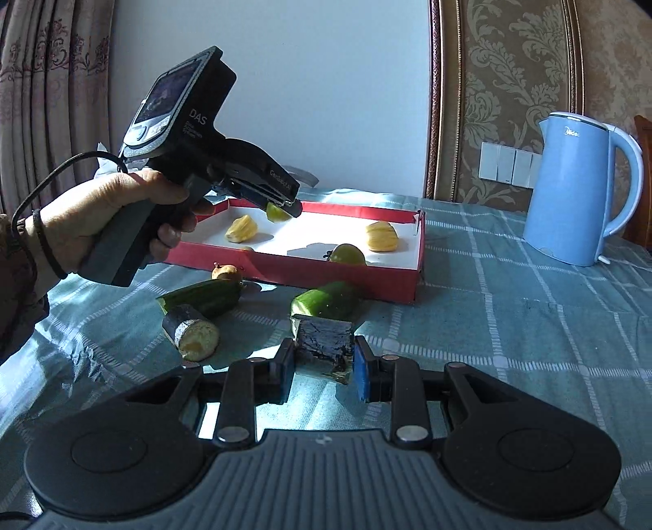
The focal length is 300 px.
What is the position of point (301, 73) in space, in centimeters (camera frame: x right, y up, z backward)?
(-5.9, 54.7, -71.6)

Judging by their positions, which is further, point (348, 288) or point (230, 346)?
point (348, 288)

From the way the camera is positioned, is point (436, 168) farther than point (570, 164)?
Yes

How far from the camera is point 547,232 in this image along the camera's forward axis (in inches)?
14.91

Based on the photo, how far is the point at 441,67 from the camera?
0.537m

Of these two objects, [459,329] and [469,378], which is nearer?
[469,378]

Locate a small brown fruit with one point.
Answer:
[226, 271]

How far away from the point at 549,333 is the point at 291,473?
0.281m

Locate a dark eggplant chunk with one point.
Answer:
[324,343]

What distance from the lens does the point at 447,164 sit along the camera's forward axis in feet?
2.095

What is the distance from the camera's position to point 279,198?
0.262 metres

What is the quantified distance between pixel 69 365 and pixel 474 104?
0.820 meters

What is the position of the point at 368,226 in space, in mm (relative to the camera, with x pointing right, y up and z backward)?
(57, 58, -384)

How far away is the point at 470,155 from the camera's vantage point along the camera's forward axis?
0.619 meters

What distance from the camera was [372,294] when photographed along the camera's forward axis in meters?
0.273

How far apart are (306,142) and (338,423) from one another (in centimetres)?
78.2

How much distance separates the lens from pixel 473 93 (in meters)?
0.551

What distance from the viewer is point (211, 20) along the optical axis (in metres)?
0.694

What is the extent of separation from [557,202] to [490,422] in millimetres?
461

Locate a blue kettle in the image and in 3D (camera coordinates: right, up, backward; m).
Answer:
(579, 188), at (0.382, 0.124, -0.322)
